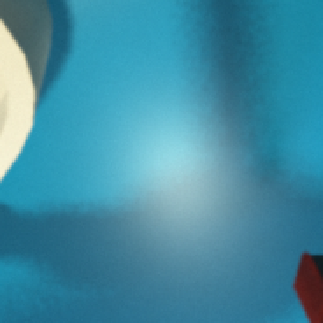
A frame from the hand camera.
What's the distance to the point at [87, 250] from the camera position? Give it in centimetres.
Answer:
17.4 centimetres
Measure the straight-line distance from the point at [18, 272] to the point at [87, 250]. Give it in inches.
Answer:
1.1 inches
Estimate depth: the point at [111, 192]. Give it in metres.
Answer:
0.160 metres
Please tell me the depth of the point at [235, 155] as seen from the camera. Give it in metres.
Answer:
0.158 metres
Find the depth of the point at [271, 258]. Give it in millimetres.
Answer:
187 millimetres
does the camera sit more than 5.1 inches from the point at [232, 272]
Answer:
yes
